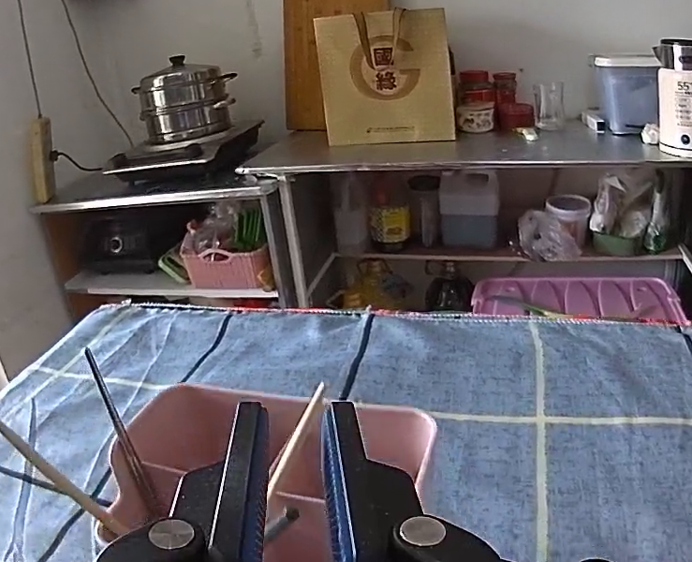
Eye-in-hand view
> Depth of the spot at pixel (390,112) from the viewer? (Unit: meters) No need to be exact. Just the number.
1.34
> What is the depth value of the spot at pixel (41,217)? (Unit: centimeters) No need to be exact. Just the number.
146
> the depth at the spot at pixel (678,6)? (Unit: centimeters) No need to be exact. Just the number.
125
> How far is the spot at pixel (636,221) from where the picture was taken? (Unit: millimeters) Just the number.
1398
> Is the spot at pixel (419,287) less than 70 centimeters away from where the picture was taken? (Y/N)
N
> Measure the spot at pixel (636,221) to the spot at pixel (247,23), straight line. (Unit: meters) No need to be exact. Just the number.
1.24
